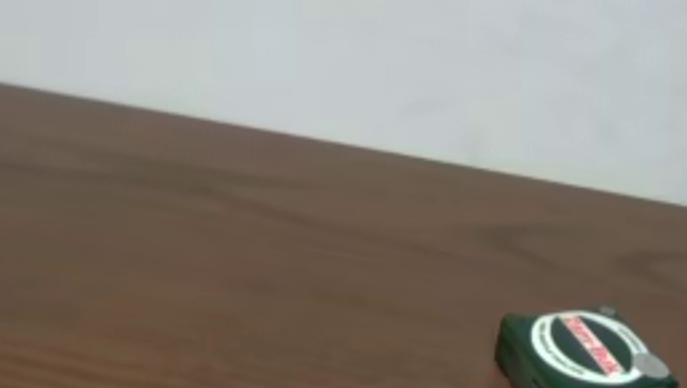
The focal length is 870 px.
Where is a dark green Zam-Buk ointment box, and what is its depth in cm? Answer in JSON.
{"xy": [578, 359], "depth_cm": 38.9}
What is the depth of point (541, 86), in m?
0.579
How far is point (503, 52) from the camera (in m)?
0.571
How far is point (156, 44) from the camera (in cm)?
60.0
